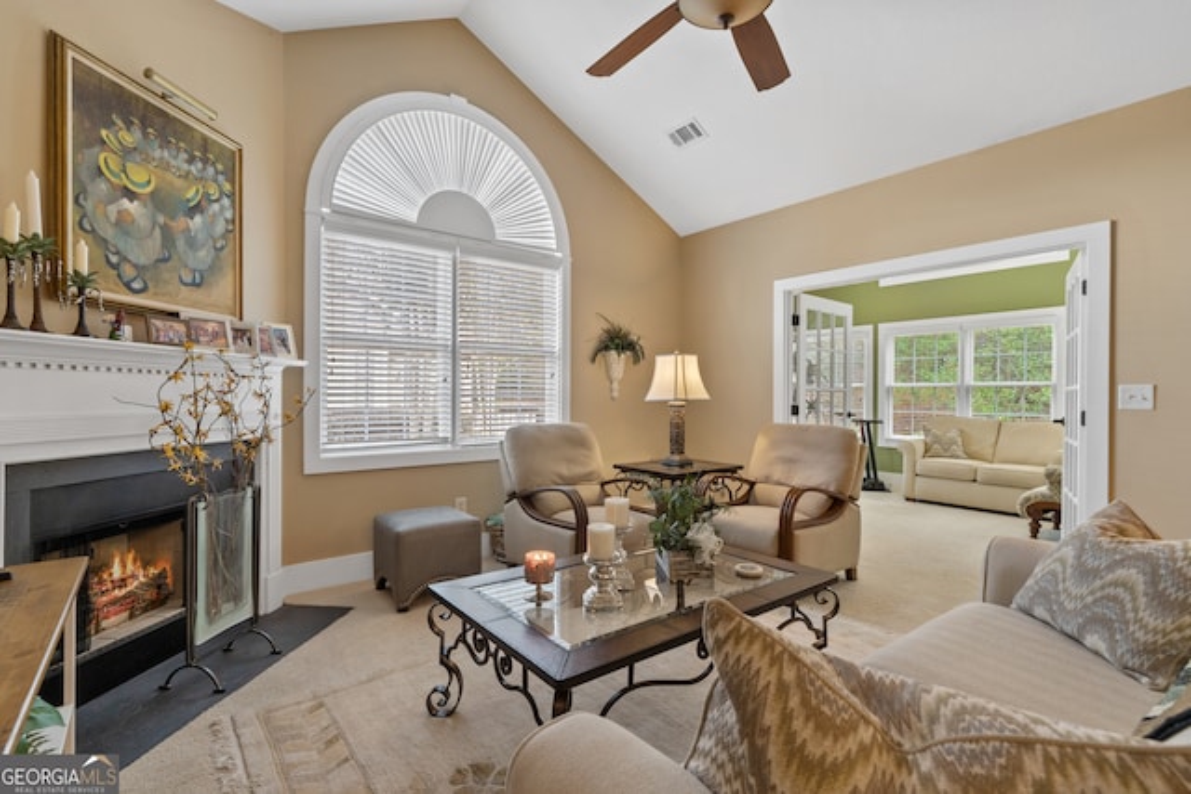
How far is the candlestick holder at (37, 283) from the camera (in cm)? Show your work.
Edge pixels: (34, 251), (38, 332)
True size ~ 27.8 cm
Size in the image = sqrt((38 - 34)**2 + (332 - 251)**2) = 81 px
Focal length ~ 580 px
Depth = focal length * true size / size in the image = 580 * 27.8 / 81 = 199.1 cm
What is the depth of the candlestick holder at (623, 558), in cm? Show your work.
Edge pixels: (622, 526), (626, 592)
True size ~ 25.2 cm
Size in the image = sqrt((626 - 622)**2 + (592 - 526)**2) = 66 px
Depth = focal length * true size / size in the image = 580 * 25.2 / 66 = 221.5 cm
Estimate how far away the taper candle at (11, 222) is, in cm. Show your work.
Edge pixels: (16, 202), (8, 241)
True size ~ 13.0 cm
Size in the image = sqrt((16 - 8)**2 + (241 - 202)**2) = 40 px
Depth = focal length * true size / size in the image = 580 * 13.0 / 40 = 188.5 cm
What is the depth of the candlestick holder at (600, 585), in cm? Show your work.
Edge pixels: (588, 551), (588, 612)
True size ~ 21.9 cm
Size in the image = 612 - 551 = 61 px
Depth = focal length * true size / size in the image = 580 * 21.9 / 61 = 208.2 cm
